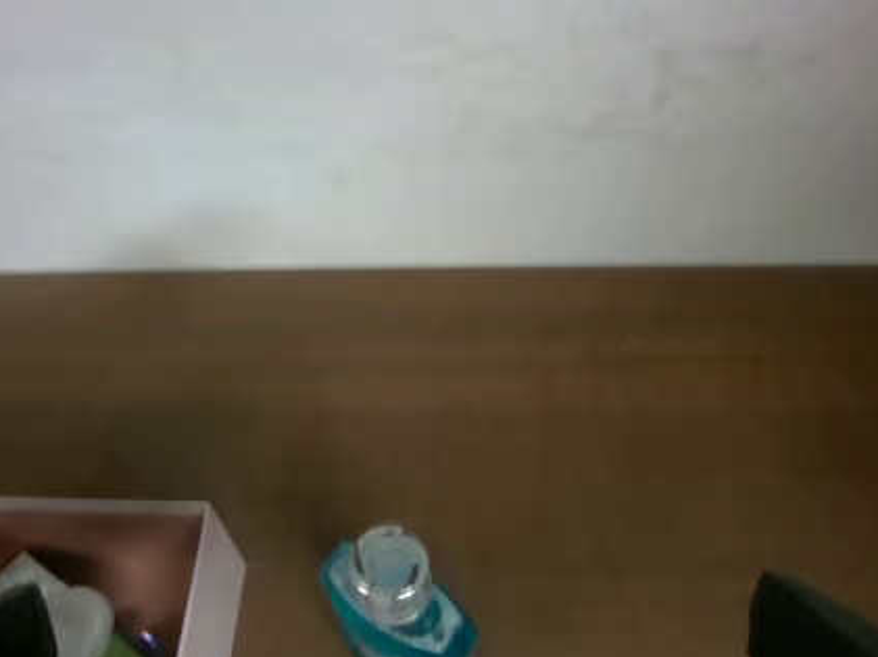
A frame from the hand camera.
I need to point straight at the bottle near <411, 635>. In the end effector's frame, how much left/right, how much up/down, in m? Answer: Right: 0.014 m, down: 0.146 m
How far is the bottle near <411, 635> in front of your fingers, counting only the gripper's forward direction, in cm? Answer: 14.1 cm
